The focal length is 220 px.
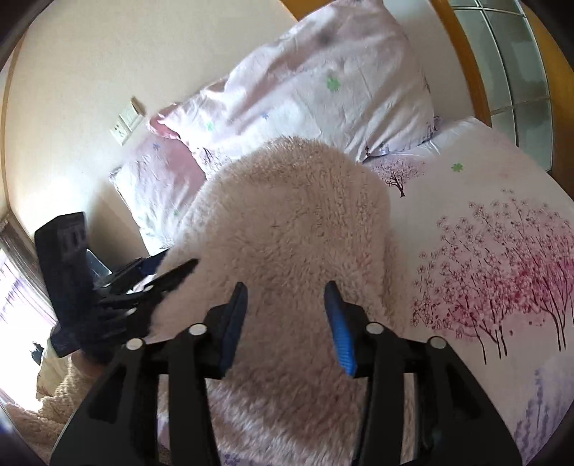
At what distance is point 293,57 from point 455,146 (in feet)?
1.055

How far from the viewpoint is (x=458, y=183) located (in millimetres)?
244

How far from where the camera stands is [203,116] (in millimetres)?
354

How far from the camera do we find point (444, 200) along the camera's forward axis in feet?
0.803

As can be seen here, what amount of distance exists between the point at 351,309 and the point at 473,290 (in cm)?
17.2

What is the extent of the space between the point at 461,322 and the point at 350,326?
161 mm

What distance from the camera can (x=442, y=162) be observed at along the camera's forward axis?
0.288m

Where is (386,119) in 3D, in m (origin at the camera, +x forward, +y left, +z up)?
(0.323, -0.176, 0.205)

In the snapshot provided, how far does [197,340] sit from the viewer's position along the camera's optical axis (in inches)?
2.68

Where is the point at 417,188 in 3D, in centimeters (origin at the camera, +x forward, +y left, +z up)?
(28.8, -19.9, 7.2)

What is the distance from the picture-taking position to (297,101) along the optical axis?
0.325 metres

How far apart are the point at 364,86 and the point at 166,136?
466mm

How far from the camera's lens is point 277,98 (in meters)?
0.324

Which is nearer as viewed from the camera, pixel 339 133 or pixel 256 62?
pixel 256 62

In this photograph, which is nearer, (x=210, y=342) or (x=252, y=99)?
(x=210, y=342)

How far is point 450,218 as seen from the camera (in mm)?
224
